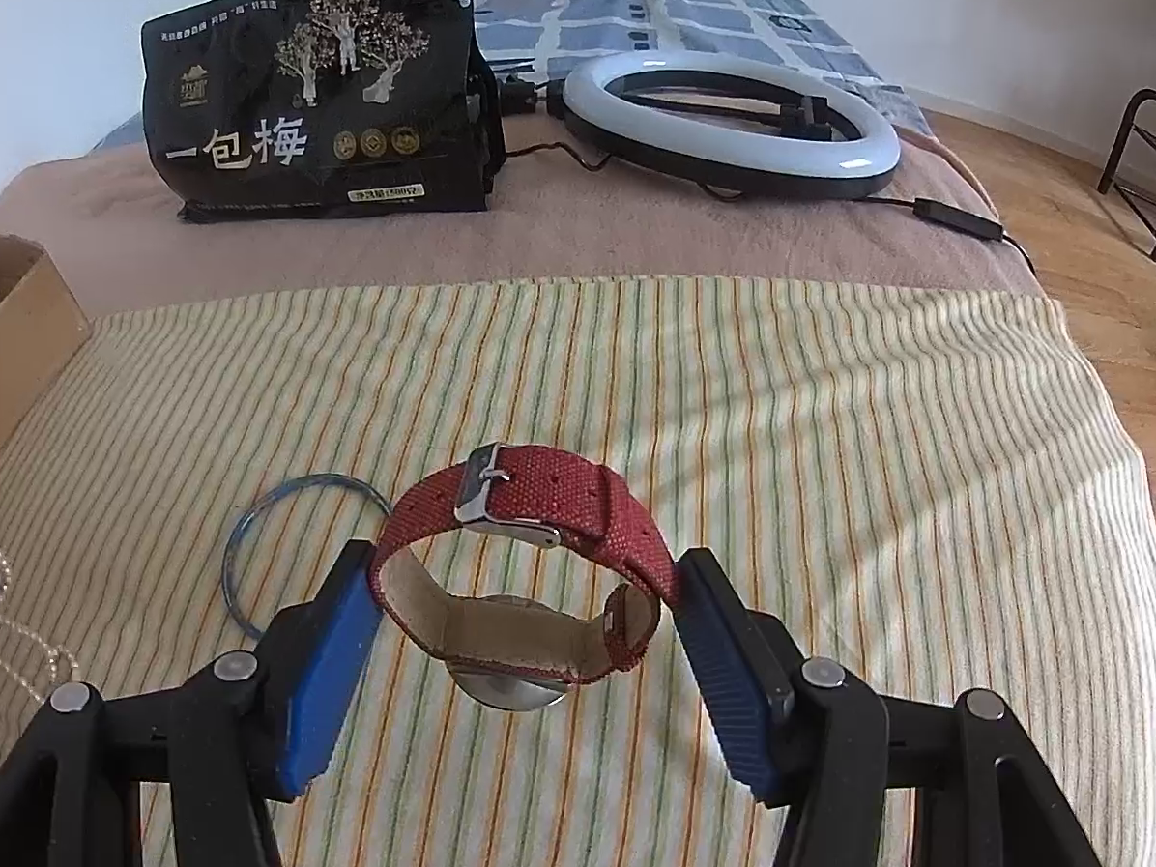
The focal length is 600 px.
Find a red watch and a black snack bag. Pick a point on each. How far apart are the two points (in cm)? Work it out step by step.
Red watch: at (546, 498), depth ≈ 9.7 cm
Black snack bag: at (332, 92), depth ≈ 29.5 cm
Difference in the image plane ≈ 22.1 cm
Depth difference = 29.5 - 9.7 = 19.8 cm
Total distance = √(difference in the image plane² + depth difference²) = √(22.1² + 19.8²) = 29.7 cm
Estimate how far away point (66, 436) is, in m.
0.240
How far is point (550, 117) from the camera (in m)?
0.410
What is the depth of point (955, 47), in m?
1.068
